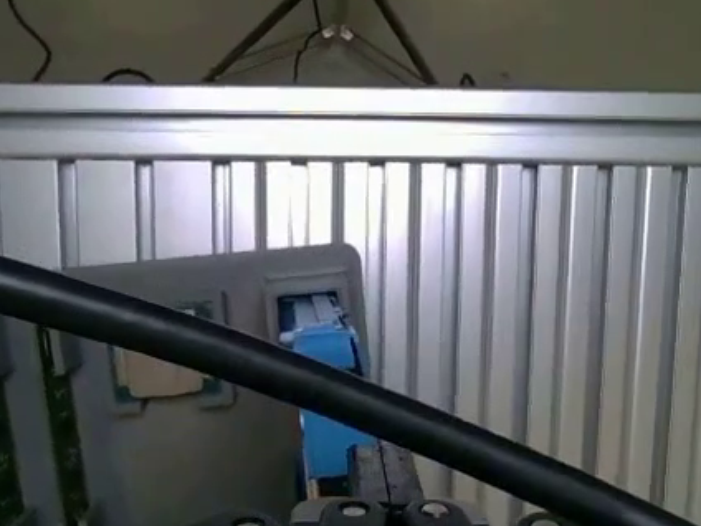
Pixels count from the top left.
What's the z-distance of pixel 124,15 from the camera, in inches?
45.8
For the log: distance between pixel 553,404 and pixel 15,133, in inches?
12.4
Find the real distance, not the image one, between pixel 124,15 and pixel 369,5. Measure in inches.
17.2
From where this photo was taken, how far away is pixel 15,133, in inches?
12.9
